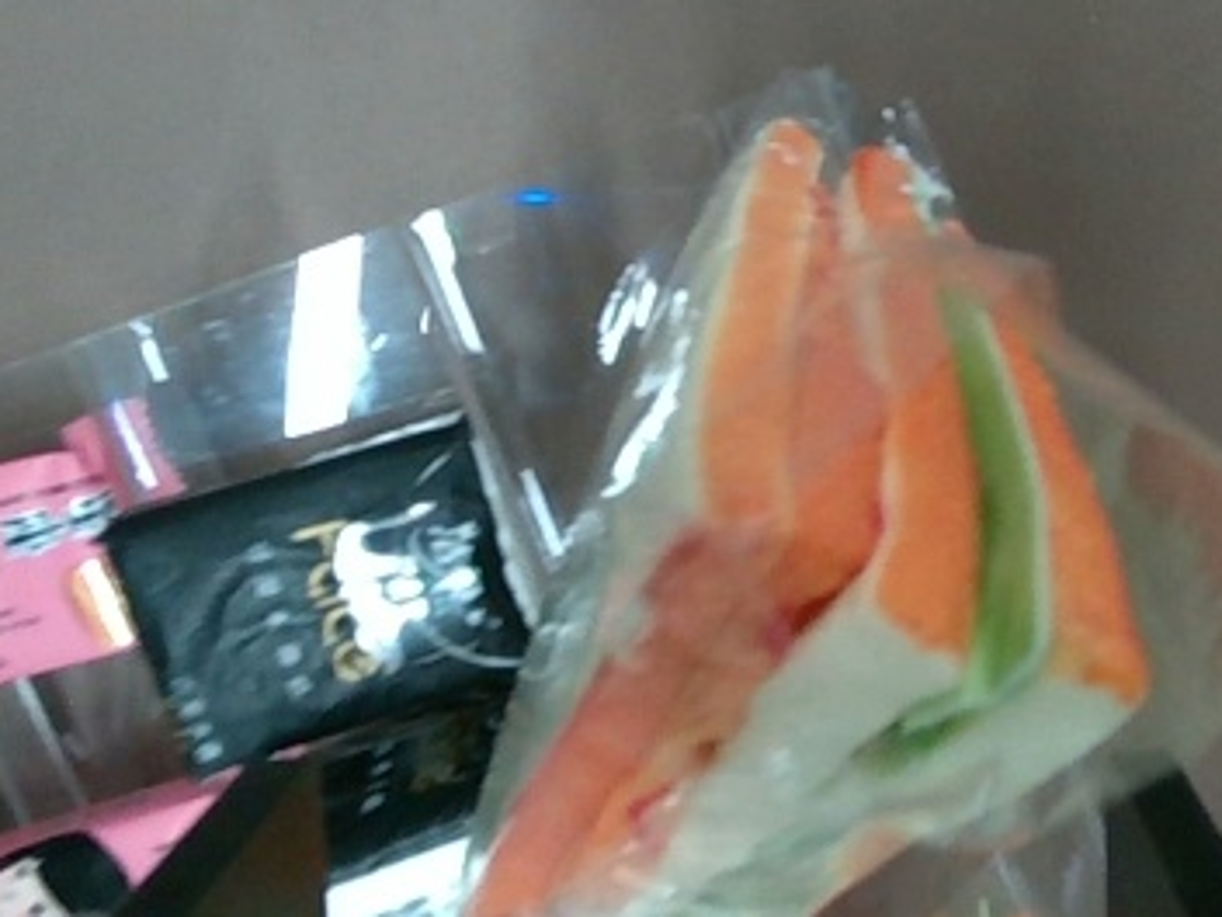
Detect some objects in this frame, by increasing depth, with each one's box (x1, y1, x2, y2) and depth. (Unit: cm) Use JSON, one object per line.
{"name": "black snack packet", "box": [319, 684, 507, 882], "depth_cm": 25.2}
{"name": "black snack packet", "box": [104, 424, 528, 775], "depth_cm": 25.5}
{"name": "pink snack packet", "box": [59, 396, 187, 511], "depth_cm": 30.4}

